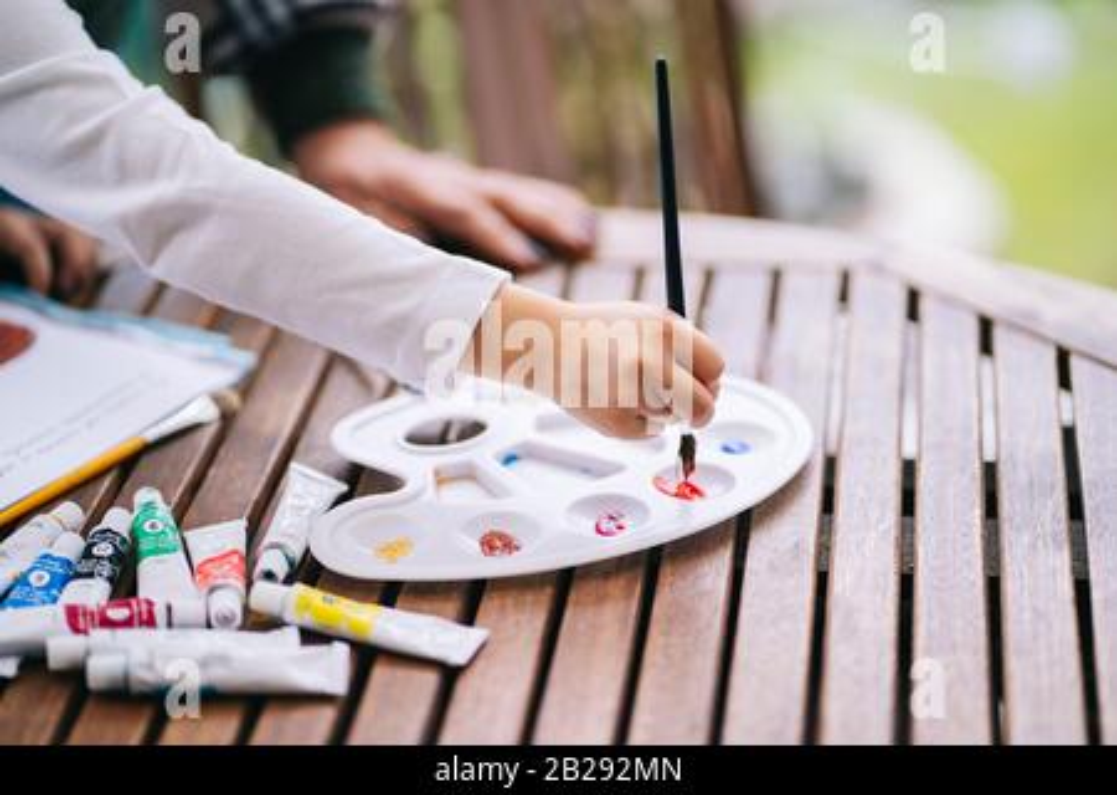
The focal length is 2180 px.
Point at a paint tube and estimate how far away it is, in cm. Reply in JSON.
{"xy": [224, 672], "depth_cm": 85.5}
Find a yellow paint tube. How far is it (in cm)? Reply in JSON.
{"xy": [368, 622], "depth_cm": 87.7}
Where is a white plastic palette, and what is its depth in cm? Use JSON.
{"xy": [539, 480], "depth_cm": 98.2}
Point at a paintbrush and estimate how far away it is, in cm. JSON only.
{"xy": [671, 229], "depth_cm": 92.7}
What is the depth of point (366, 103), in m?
1.313
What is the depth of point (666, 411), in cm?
92.2
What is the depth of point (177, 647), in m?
0.863
